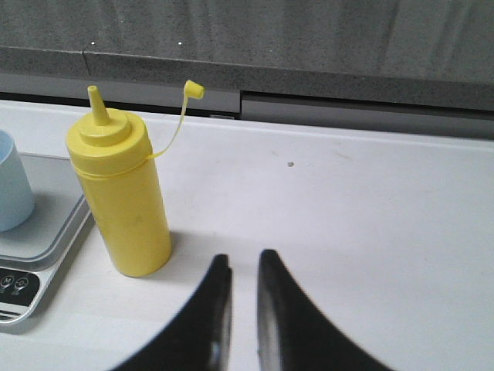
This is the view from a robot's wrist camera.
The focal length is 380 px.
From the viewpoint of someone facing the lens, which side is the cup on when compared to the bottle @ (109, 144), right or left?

Right

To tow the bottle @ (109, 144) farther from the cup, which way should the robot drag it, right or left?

Right

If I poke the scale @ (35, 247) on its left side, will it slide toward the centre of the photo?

Yes

